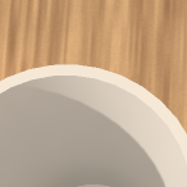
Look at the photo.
Checking: how far is the spot at pixel (x=186, y=7) from my camera right now?
=> about 31.4 centimeters
Quick one: depth of the cup at (x=64, y=181)?
=> about 28.1 centimeters
Under 40 centimeters from the camera, the spot at pixel (x=16, y=77)?
=> yes
The spot at pixel (x=83, y=82) vs the spot at pixel (x=162, y=186), which is nearer the lens?
=> the spot at pixel (x=83, y=82)
Next, the distance between the cup at (x=64, y=181) and the spot at pixel (x=186, y=7).
=> about 9.0 centimeters
how far is it the spot at pixel (x=16, y=77) to the spot at pixel (x=83, y=82)
=> about 1.8 centimeters
